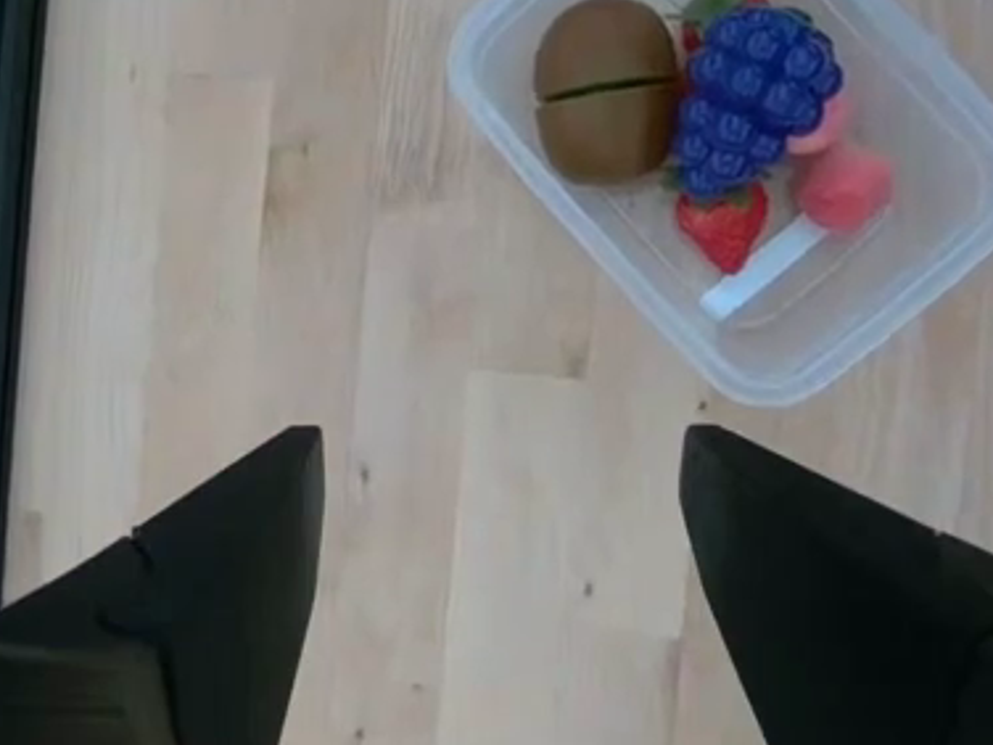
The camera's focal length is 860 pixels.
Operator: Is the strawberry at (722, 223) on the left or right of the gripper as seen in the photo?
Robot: right
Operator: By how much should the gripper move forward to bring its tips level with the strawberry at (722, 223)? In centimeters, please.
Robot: 19.6 centimeters more.
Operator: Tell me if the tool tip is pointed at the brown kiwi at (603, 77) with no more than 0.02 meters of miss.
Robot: nope
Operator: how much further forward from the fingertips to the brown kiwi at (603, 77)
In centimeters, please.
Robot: Roughly 20.6 centimeters.
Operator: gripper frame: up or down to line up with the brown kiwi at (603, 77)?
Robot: Go up.
